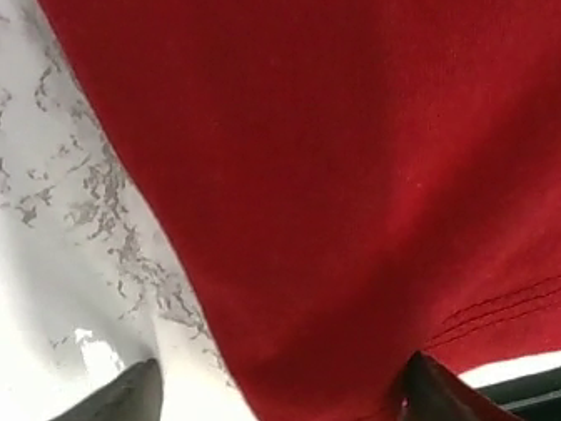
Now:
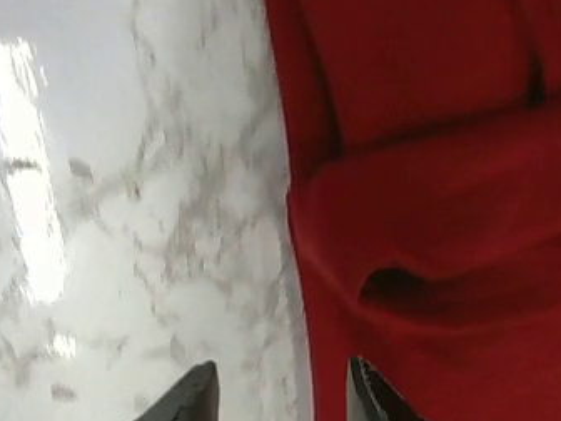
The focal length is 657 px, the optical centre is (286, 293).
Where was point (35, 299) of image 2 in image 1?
out of view
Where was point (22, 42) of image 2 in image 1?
out of view
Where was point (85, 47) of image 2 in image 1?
out of view
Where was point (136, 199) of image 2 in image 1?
out of view
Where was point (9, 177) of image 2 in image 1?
out of view
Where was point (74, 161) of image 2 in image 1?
out of view
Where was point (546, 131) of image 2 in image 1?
out of view
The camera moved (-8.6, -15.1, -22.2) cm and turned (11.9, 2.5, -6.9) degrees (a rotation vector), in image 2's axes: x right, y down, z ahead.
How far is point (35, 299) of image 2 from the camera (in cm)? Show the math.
Match in image 1: out of view, so can't triangulate
Estimated depth ~ 24.2 cm
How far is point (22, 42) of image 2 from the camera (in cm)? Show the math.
Match in image 1: out of view, so can't triangulate
Estimated depth ~ 20.5 cm
